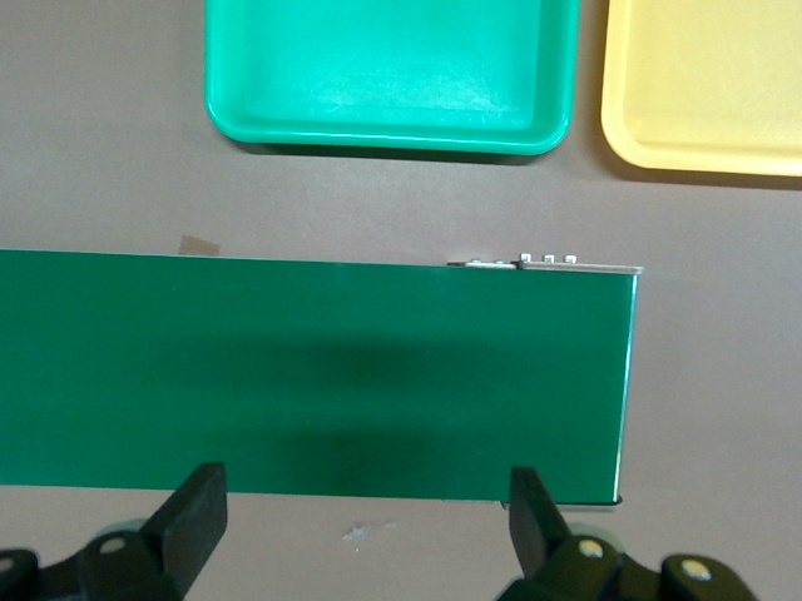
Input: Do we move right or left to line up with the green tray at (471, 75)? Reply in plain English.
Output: The green tray at (471, 75) lies to the gripper's right.
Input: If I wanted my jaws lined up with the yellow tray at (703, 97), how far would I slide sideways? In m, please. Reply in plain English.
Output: Measured sideways from the fingers, the position of the yellow tray at (703, 97) is 0.234 m right.
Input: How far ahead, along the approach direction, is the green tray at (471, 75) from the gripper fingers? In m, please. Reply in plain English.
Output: The forward distance from the fingertips along the approach axis to the green tray at (471, 75) is 0.213 m.
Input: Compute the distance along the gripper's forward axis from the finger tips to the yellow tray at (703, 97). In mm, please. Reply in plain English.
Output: The axial distance from the jaws to the yellow tray at (703, 97) is 212 mm.
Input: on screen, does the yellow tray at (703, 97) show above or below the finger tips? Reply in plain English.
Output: The yellow tray at (703, 97) appears above the finger tips in the picture.
